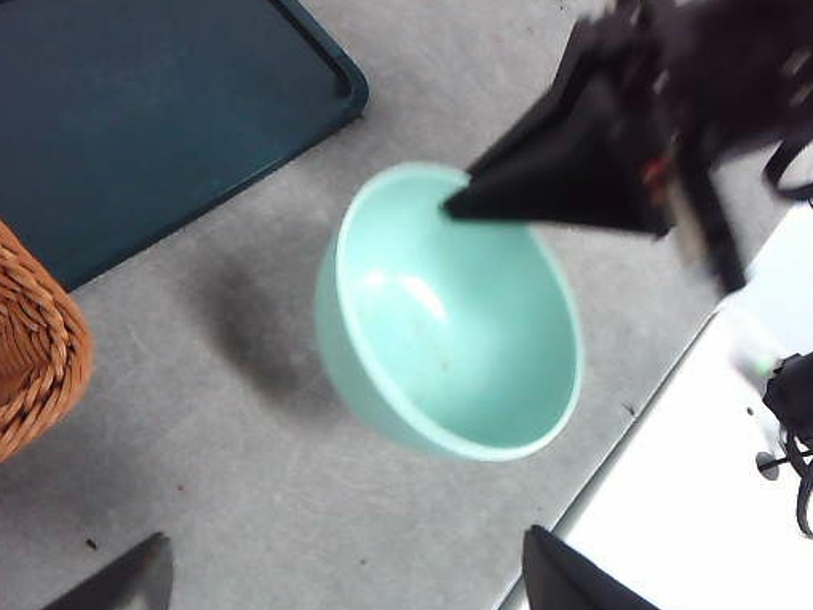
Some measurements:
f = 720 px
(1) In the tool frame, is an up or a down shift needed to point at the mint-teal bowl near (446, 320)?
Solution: down
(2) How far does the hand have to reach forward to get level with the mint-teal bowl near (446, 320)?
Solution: 9.4 inches
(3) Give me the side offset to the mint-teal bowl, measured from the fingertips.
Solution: right 1.8 inches
